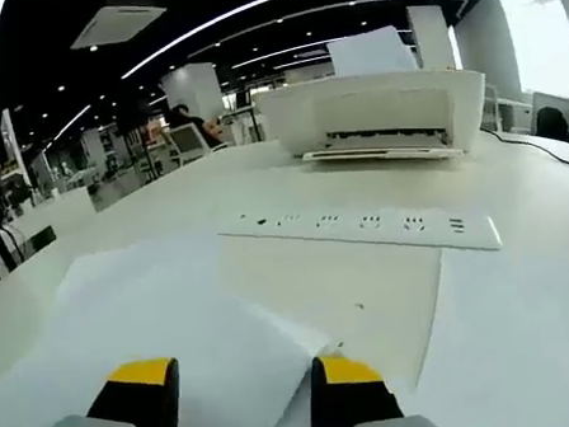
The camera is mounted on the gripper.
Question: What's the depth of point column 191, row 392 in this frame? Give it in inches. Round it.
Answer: 4

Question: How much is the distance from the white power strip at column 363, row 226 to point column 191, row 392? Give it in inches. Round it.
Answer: 7

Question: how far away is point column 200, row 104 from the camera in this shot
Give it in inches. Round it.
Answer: 205

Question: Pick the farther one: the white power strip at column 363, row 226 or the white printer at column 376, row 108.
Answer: white printer

